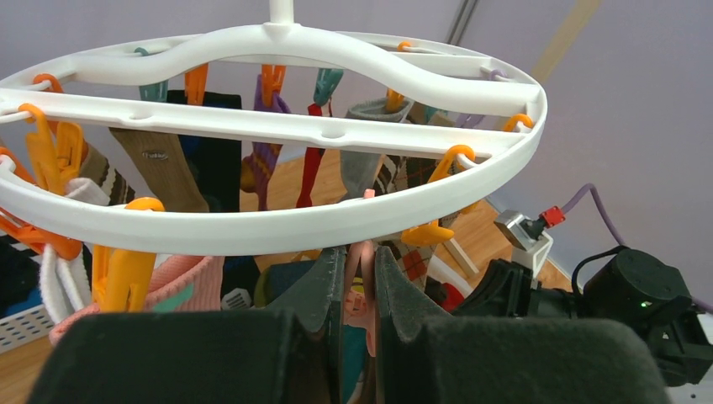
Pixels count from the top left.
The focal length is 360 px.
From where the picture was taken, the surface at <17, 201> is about 0.126 meters away.
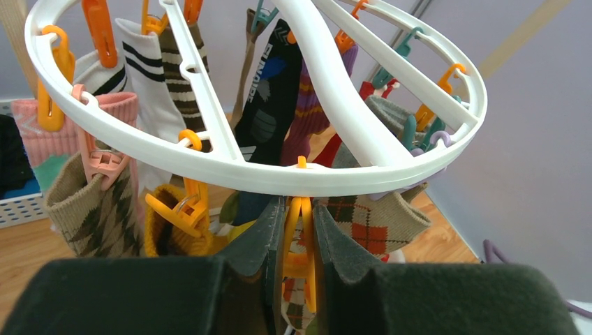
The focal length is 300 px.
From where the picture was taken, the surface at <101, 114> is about 0.138 meters away.
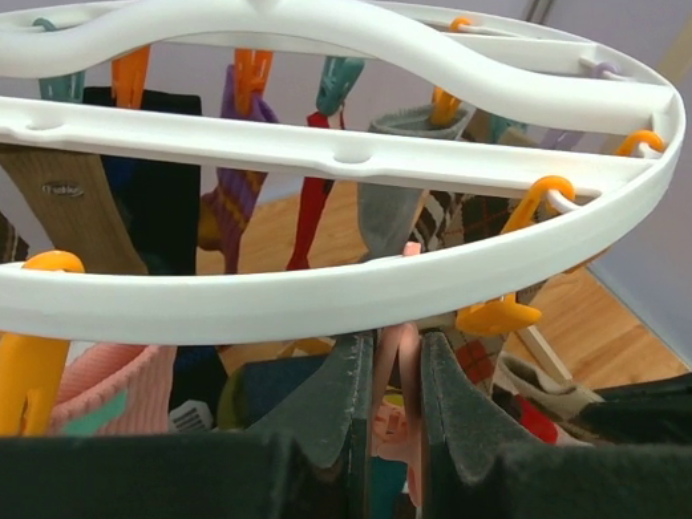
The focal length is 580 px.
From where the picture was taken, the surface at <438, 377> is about 0.104 meters away.
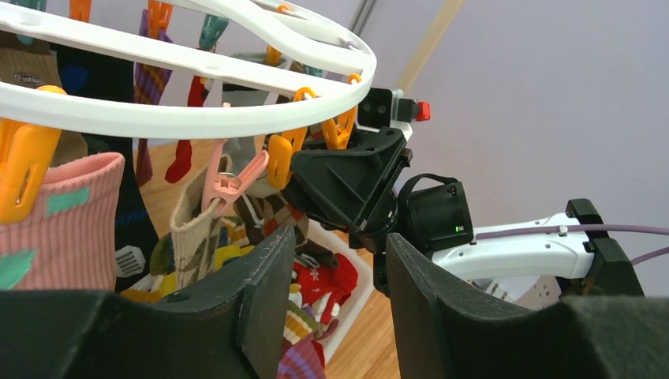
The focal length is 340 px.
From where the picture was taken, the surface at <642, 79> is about 0.578 meters away.
